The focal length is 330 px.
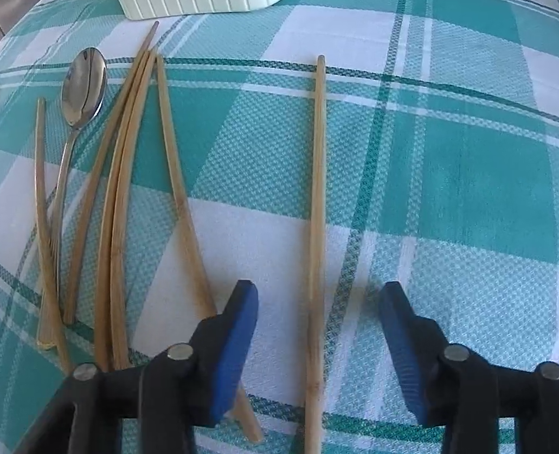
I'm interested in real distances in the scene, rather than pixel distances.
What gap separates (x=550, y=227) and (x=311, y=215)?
0.116 m

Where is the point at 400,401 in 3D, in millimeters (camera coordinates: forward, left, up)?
(107, -43, -66)

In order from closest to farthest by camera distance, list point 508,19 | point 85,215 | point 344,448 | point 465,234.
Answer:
point 344,448 → point 465,234 → point 85,215 → point 508,19

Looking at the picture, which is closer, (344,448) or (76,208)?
(344,448)

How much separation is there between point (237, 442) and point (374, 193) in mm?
120

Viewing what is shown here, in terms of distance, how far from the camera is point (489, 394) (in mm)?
57

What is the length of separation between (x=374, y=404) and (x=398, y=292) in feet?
0.146

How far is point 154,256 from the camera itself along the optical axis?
0.145 metres

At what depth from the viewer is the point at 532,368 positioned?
0.327ft

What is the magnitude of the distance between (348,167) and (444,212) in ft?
0.159

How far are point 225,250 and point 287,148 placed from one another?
0.188ft

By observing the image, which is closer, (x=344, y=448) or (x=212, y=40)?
(x=344, y=448)

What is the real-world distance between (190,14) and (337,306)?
0.251 m

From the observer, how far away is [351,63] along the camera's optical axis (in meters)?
0.178

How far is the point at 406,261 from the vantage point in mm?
128

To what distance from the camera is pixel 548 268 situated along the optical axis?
11.3 centimetres

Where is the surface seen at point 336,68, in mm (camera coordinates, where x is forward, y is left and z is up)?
(177, -32, 92)

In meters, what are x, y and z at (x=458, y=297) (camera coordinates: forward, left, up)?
(0.117, -0.071, -0.030)

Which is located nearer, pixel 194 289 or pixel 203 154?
pixel 194 289

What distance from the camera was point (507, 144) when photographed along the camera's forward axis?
141 millimetres

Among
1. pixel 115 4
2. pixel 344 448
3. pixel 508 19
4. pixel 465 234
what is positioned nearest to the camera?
pixel 344 448

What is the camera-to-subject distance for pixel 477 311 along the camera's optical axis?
0.114 m

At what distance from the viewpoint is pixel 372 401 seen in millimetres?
109
